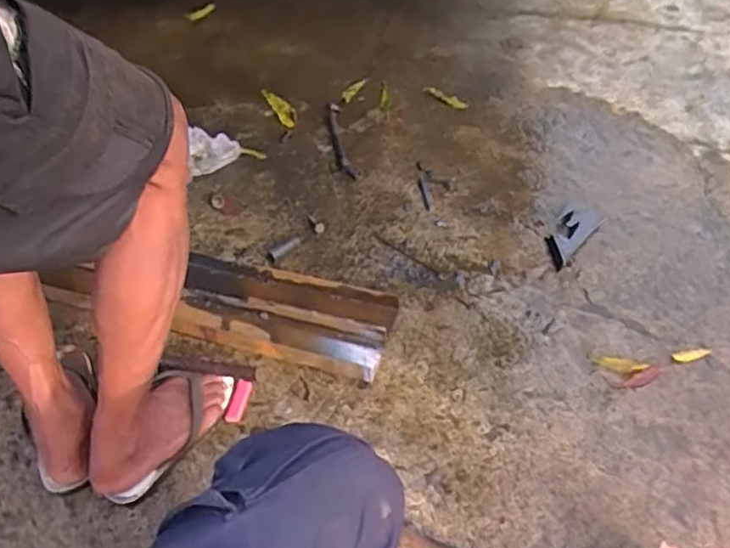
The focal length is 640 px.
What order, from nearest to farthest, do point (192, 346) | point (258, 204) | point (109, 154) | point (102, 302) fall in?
point (109, 154) → point (102, 302) → point (192, 346) → point (258, 204)

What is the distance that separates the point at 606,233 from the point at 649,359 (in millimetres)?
327

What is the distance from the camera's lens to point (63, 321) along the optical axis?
1140 mm

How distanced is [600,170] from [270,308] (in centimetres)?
83.2

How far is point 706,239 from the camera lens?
4.129 ft

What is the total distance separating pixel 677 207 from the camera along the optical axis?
1.34 meters

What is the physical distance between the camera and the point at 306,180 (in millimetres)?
1377

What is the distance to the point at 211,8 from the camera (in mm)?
2113

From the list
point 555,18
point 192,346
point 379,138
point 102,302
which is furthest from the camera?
point 555,18

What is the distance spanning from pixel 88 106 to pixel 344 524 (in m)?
0.38

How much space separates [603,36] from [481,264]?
119.8cm

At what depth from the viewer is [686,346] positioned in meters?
1.05

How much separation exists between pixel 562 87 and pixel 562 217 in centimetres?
59.2

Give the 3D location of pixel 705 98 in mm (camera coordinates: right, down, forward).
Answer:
(901, -462, 1717)

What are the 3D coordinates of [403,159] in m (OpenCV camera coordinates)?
(0.087, -0.257, 1.456)

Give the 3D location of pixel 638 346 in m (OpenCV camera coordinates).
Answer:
(0.451, 0.119, 1.043)

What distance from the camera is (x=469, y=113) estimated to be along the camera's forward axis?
1.61 m

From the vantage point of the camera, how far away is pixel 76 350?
40.42 inches

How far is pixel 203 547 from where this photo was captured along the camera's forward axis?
0.46m

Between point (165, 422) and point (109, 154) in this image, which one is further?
point (165, 422)

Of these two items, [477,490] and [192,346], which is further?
[192,346]

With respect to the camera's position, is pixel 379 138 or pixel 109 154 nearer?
pixel 109 154

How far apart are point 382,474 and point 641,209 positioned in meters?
1.02
